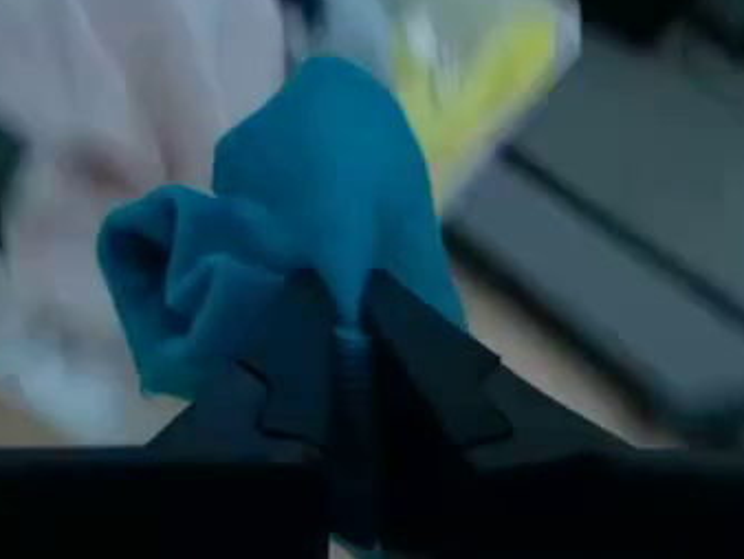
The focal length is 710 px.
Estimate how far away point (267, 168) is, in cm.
11.5
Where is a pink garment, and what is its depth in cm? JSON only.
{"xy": [93, 14], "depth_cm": 27.9}
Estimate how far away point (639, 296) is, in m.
1.590
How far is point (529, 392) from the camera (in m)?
0.067
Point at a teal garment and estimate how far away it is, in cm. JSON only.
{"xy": [318, 205], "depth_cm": 10.4}
